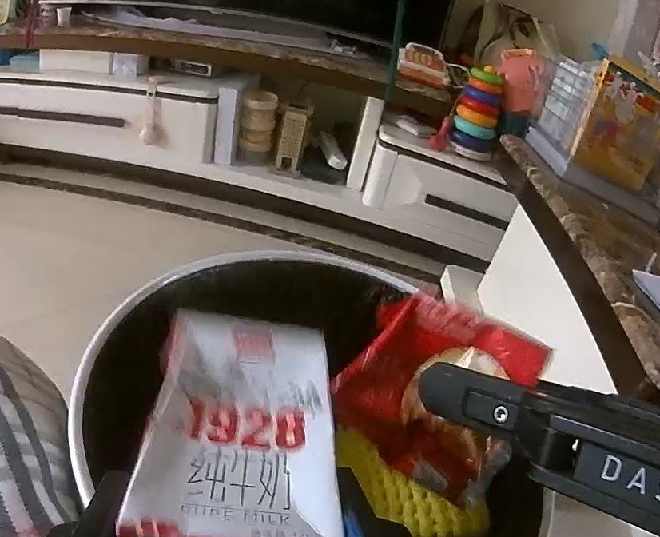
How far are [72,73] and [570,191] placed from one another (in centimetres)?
123.3

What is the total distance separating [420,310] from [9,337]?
89.3cm

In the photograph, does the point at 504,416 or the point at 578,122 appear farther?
the point at 578,122

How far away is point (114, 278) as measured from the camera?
1.001 m

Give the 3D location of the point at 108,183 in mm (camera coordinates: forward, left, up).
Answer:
(1283, 610, 259)

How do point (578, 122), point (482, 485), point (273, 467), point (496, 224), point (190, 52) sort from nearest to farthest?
point (273, 467), point (482, 485), point (578, 122), point (190, 52), point (496, 224)

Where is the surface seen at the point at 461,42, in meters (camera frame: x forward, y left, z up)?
(1.309, -0.408, 0.665)

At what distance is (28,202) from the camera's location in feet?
3.795

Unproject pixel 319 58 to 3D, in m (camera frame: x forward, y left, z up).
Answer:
(1.161, 0.005, 0.526)

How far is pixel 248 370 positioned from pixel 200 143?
1.196 m

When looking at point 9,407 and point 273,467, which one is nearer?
point 273,467

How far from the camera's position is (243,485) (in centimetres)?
9.5

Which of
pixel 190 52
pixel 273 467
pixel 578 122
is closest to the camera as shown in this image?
pixel 273 467

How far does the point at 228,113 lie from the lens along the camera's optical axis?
1198mm

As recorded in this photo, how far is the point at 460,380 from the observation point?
0.156 metres

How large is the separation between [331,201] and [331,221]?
0.065 metres

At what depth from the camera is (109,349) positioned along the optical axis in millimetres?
178

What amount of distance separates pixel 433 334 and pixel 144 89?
120.0 cm

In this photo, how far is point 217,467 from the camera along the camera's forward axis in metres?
0.097

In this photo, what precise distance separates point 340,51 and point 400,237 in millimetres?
523

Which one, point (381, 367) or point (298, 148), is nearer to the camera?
point (381, 367)

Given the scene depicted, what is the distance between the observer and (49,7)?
117.4cm

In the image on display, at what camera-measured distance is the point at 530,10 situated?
4.192 ft
